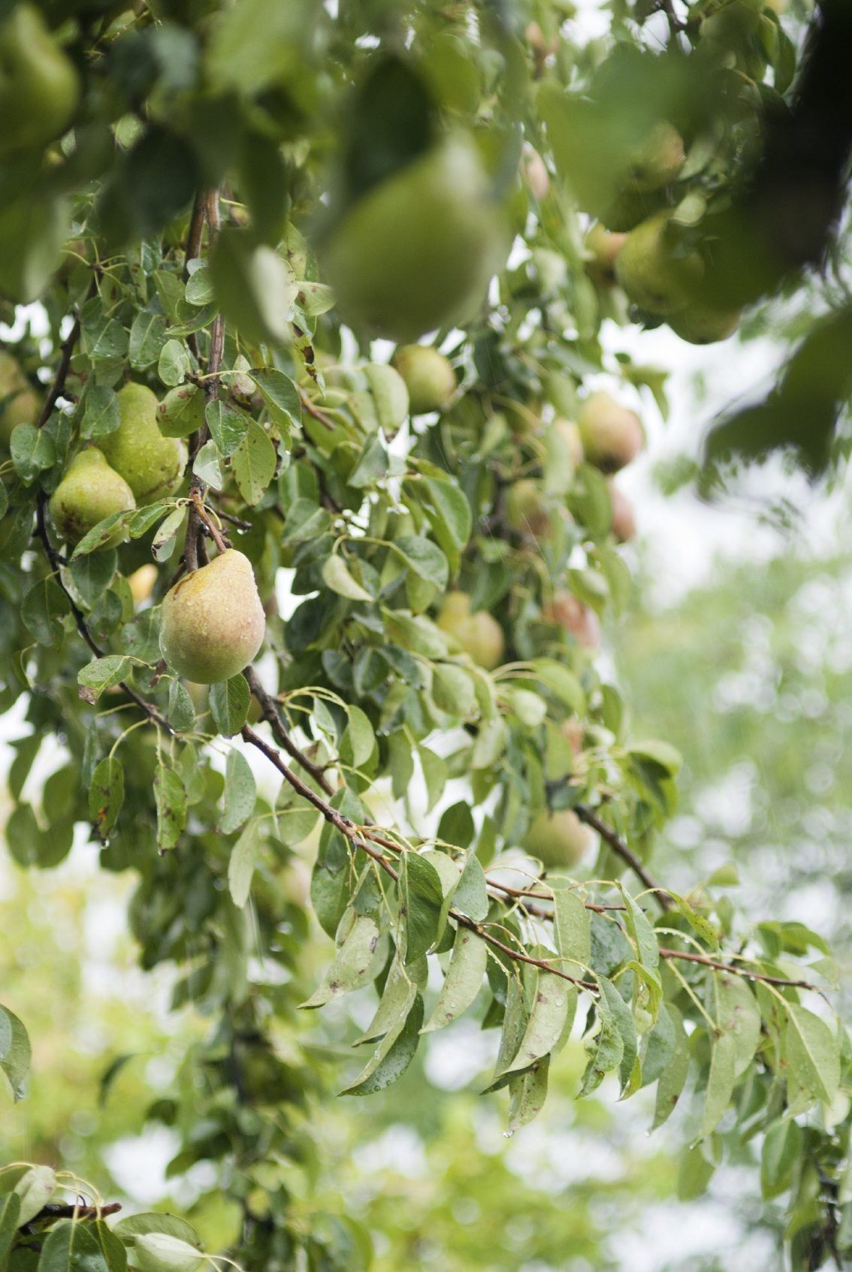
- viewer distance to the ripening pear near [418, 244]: 0.74 m
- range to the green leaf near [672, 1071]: 1.19 m
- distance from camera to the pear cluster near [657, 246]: 1.10 m
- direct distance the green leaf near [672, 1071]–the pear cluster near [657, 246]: 0.52 m
